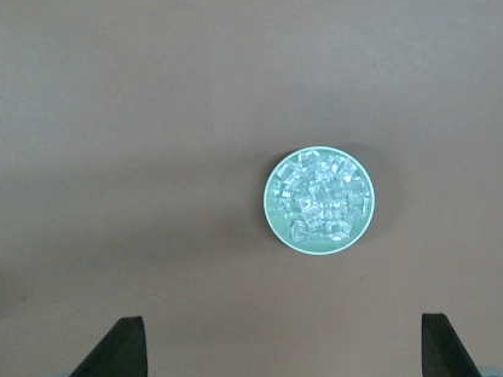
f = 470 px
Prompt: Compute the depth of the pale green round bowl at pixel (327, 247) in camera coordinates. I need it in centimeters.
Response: 58.3 centimeters

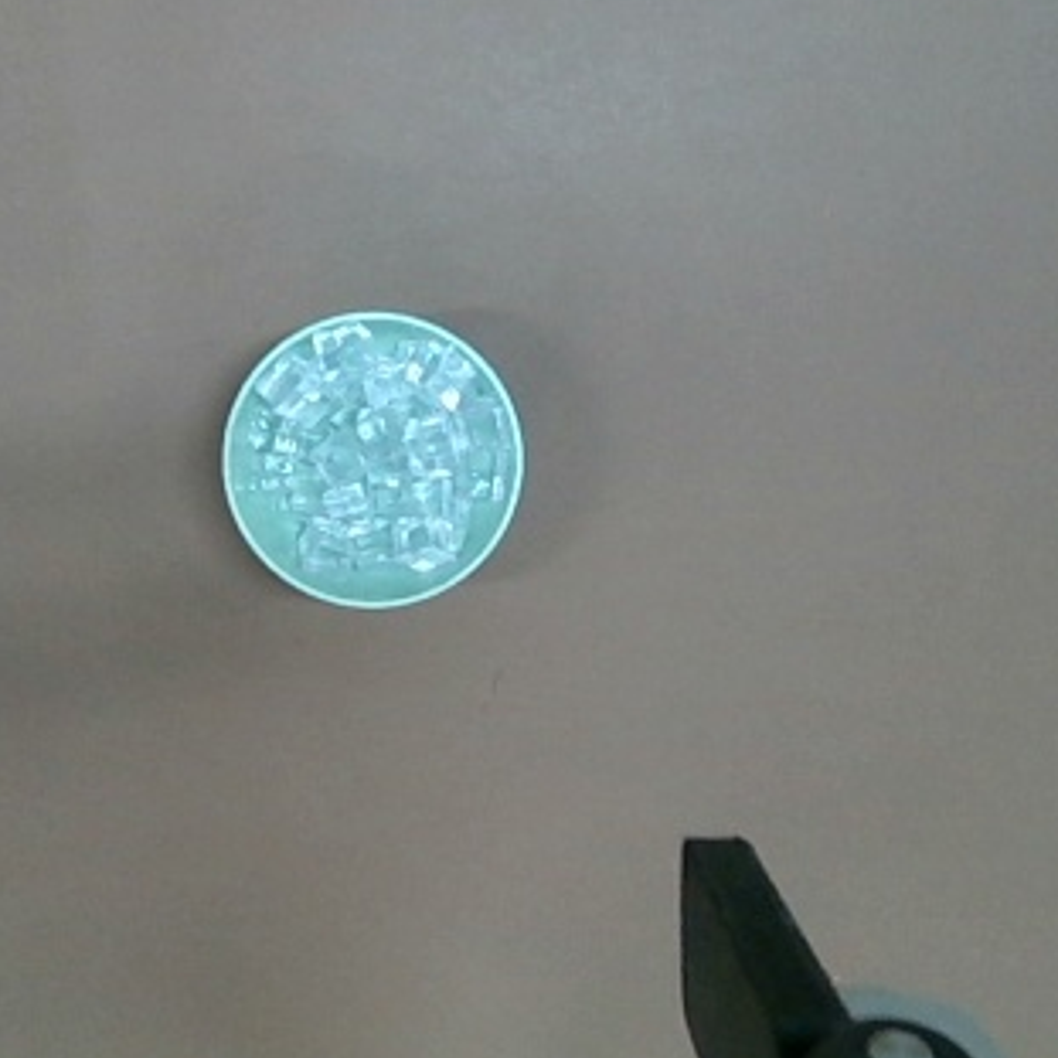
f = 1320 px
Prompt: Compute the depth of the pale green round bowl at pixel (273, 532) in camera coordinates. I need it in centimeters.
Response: 60.3 centimeters

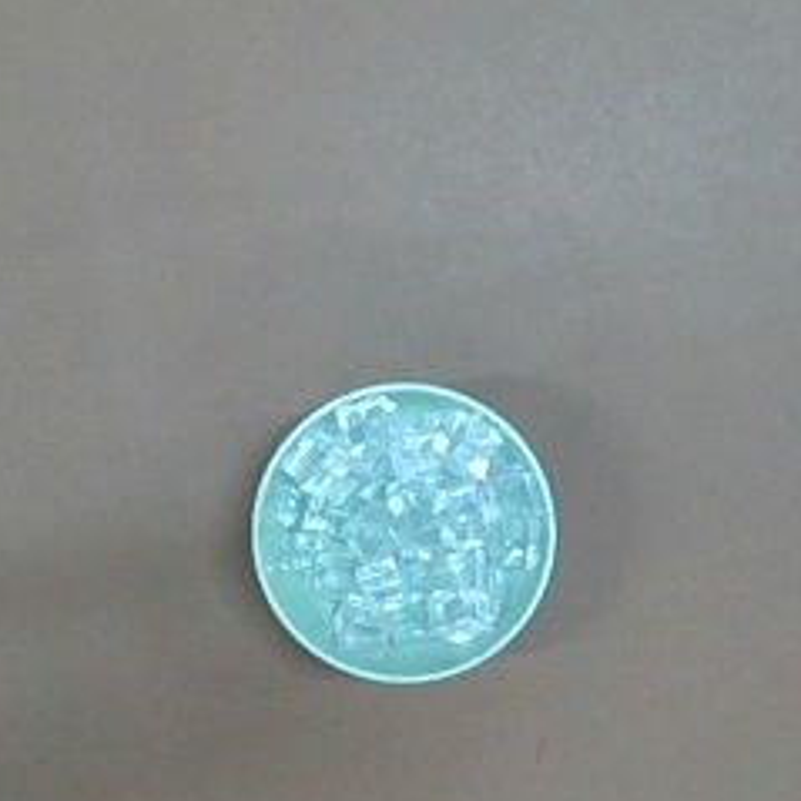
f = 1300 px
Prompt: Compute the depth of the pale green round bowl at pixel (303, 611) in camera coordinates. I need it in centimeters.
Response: 58.9 centimeters

